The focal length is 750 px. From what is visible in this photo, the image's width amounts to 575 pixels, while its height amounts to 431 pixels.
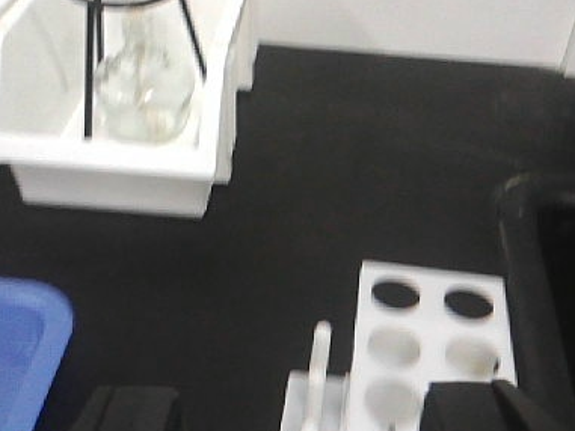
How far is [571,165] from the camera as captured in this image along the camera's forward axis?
595 mm

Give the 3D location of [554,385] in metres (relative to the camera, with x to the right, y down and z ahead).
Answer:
(0.154, 0.099, 0.429)

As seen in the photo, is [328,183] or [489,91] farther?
[489,91]

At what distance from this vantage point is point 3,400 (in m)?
0.408

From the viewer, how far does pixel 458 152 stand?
606 mm

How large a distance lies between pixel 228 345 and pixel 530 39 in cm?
44.5

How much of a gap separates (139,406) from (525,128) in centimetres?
58.4

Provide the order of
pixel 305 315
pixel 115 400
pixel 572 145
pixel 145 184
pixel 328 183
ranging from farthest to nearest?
pixel 572 145, pixel 328 183, pixel 145 184, pixel 305 315, pixel 115 400

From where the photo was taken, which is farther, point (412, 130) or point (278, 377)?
point (412, 130)

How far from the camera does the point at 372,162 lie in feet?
1.948

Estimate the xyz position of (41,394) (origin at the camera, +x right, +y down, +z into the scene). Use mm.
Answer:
(-123, 90, 377)

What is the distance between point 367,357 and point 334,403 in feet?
0.307

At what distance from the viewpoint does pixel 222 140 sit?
1.674 ft

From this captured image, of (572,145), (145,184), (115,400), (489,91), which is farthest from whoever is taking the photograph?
(489,91)

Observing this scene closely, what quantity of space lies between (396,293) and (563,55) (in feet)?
1.506

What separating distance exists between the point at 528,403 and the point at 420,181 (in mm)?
483

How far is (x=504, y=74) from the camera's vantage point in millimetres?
704

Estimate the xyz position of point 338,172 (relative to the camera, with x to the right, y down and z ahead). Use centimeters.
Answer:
(4.0, -3.3, 58.2)

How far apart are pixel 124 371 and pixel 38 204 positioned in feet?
0.553

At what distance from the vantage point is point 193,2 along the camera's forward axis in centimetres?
63.5

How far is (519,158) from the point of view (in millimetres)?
602

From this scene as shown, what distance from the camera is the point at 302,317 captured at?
0.465m

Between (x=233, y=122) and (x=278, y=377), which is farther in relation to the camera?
(x=233, y=122)
